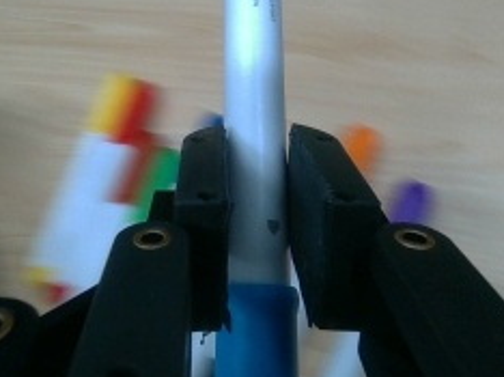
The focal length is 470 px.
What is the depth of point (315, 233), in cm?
8.1
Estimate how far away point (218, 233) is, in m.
0.078
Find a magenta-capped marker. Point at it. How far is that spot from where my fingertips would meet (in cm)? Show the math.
Where the fingertips would meet: pixel (247, 173), depth ≈ 11.2 cm
Magenta-capped marker: pixel (412, 203), depth ≈ 21.5 cm
Ahead = object depth − fingertip depth = 21.5 − 11.2 = 10.3 cm
Right of the fingertips ≈ 8.4 cm
Down from the fingertips ≈ 2.0 cm
Total distance = √(ahead² + right² + down²) = √(10.3² + 8.4² + 2.0²) = 13.4 cm
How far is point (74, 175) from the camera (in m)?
0.265
